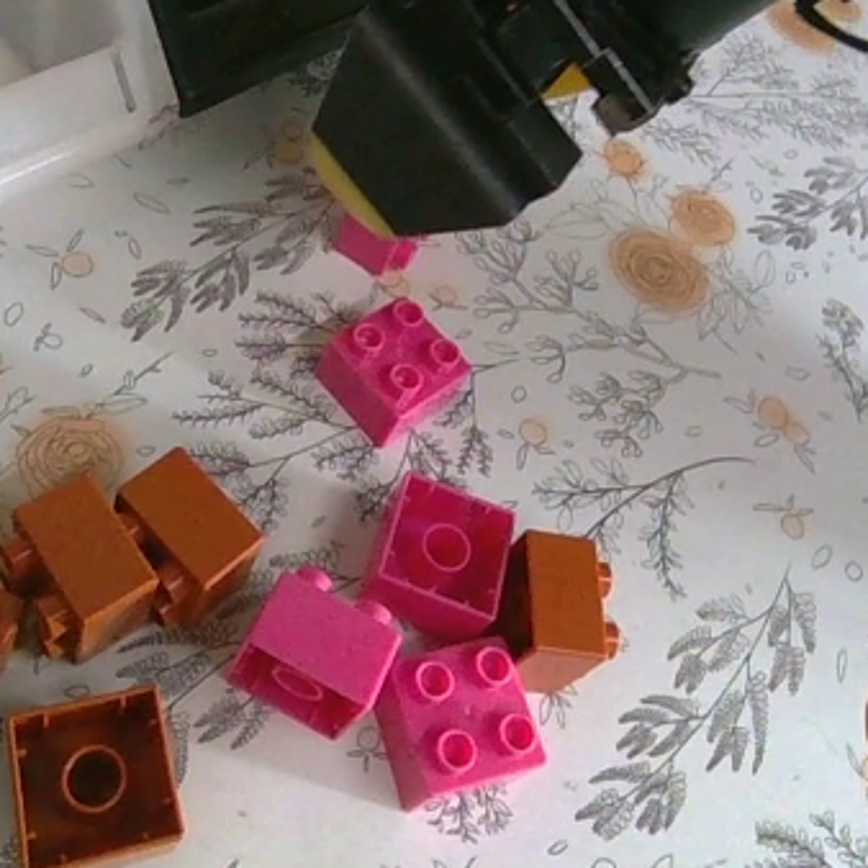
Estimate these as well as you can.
- Moving the orange lego seen at x=70, y=555 the least distance sideways to touch a side border, which border, right or left, would it touch?
- Left.
- If the gripper were directly over the orange lego seen at x=70, y=555 but should be over the pink lego seen at x=317, y=656, which way should it shift to correct the error, right or left?
- Right.
